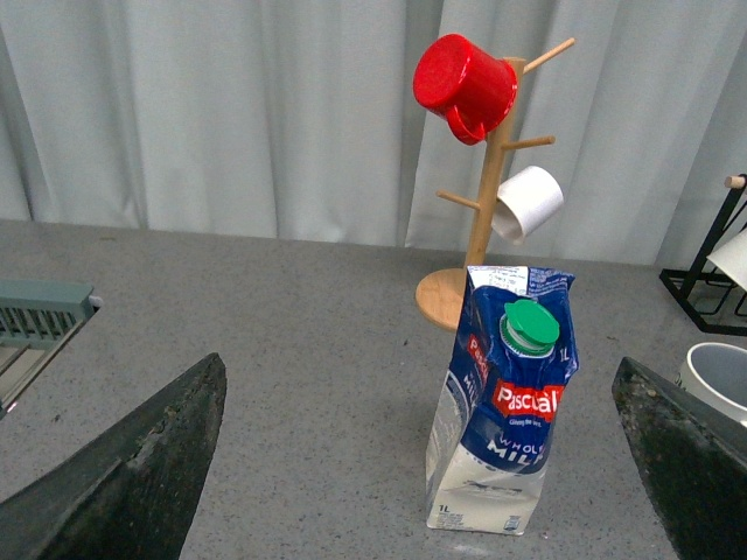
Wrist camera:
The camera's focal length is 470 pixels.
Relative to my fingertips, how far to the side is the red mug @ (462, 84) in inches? right: 2.6 inches
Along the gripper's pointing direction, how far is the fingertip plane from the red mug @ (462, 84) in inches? roughly 13.6 inches
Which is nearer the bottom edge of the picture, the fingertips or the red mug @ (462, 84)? the fingertips
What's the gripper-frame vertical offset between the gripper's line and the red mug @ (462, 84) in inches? up: 0.8 inches
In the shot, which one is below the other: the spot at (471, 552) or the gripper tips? the spot at (471, 552)
